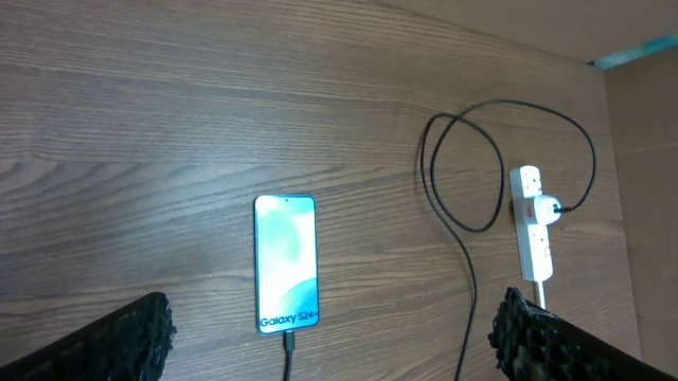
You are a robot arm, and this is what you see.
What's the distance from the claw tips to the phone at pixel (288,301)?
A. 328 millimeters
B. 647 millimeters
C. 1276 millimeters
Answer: A. 328 millimeters
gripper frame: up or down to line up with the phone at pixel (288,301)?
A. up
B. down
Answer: B. down
